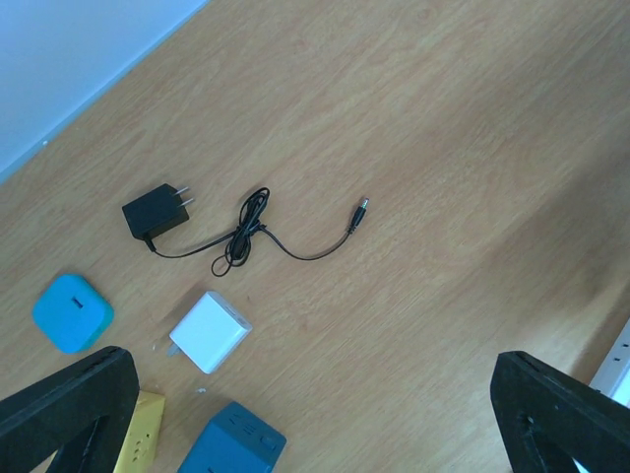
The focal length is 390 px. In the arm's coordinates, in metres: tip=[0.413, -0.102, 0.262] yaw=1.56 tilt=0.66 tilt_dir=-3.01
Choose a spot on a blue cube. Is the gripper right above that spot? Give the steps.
Blue cube: pixel (237, 446)
Where the gripper would land: (347, 327)
Gap right in the image ≈ -0.078 m
Gap up in the image ≈ -0.084 m
Image right, in the arm's axes = (cos(yaw), sin(yaw)) = (cos(1.56), sin(1.56)) = (0.011, 1.000)
Image up, in the arm's axes = (-sin(yaw), cos(yaw)) = (-1.000, 0.011)
Move = gap right · image right + gap up · image up = -0.078 · (0.011, 1.000) + (-0.084) · (-1.000, 0.011) = (0.083, -0.079) m
New position = tip + move = (0.413, -0.102) + (0.083, -0.079) = (0.496, -0.181) m
Distance to move = √(0.083² + (-0.079)²) = 0.115 m
Lined up (within 0.02 m)? 0.115 ≥ 0.02, so no
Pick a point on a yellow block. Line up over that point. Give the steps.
Yellow block: pixel (139, 446)
Where the gripper would land: (347, 327)
Gap right in the image ≈ -0.168 m
Gap up in the image ≈ -0.097 m
Image right, in the arm's axes = (cos(yaw), sin(yaw)) = (cos(1.56), sin(1.56)) = (0.011, 1.000)
Image up, in the arm's axes = (-sin(yaw), cos(yaw)) = (-1.000, 0.011)
Move = gap right · image right + gap up · image up = -0.168 · (0.011, 1.000) + (-0.097) · (-1.000, 0.011) = (0.095, -0.169) m
New position = tip + move = (0.413, -0.102) + (0.095, -0.169) = (0.508, -0.271) m
Distance to move = √(0.095² + (-0.169)²) = 0.194 m
Lined up to begin with (within 0.02 m)? 0.194 ≥ 0.02, so no
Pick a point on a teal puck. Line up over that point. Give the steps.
Teal puck: pixel (72, 311)
Where the gripper would land: (347, 327)
Gap right in the image ≈ -0.256 m
Gap up in the image ≈ 0.010 m
Image right, in the arm's axes = (cos(yaw), sin(yaw)) = (cos(1.56), sin(1.56)) = (0.011, 1.000)
Image up, in the arm's axes = (-sin(yaw), cos(yaw)) = (-1.000, 0.011)
Move = gap right · image right + gap up · image up = -0.256 · (0.011, 1.000) + 0.010 · (-1.000, 0.011) = (-0.013, -0.256) m
New position = tip + move = (0.413, -0.102) + (-0.013, -0.256) = (0.400, -0.358) m
Distance to move = √((-0.013)² + (-0.256)²) = 0.256 m
Lined up to begin with (within 0.02 m)? 0.256 ≥ 0.02, so no
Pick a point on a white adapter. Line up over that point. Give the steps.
White adapter: pixel (209, 332)
Where the gripper would land: (347, 327)
Gap right in the image ≈ -0.116 m
Gap up in the image ≈ -0.005 m
Image right, in the arm's axes = (cos(yaw), sin(yaw)) = (cos(1.56), sin(1.56)) = (0.011, 1.000)
Image up, in the arm's axes = (-sin(yaw), cos(yaw)) = (-1.000, 0.011)
Move = gap right · image right + gap up · image up = -0.116 · (0.011, 1.000) + (-0.005) · (-1.000, 0.011) = (0.004, -0.116) m
New position = tip + move = (0.413, -0.102) + (0.004, -0.116) = (0.417, -0.218) m
Distance to move = √(0.004² + (-0.116)²) = 0.116 m
Lined up to begin with (within 0.02 m)? 0.116 ≥ 0.02, so no
